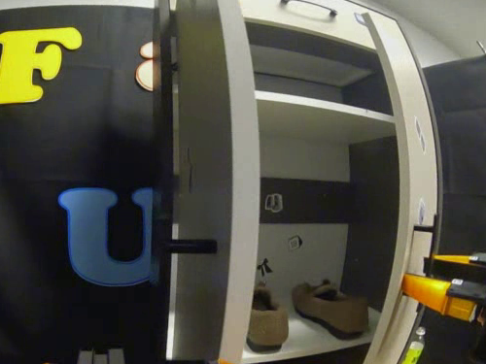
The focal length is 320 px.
farther from lens, the point at (x=11, y=204) or the point at (x=254, y=229) = point at (x=11, y=204)
camera depth of the shoe cabinet @ (x=309, y=159) (cm) = 82.9
closest to lens, the point at (x=124, y=67) or the point at (x=378, y=204) = point at (x=378, y=204)
the point at (x=43, y=345) depth (cm) = 69.5
the shoe cabinet @ (x=309, y=159) distance from the point at (x=390, y=250) (cm) = 33.4
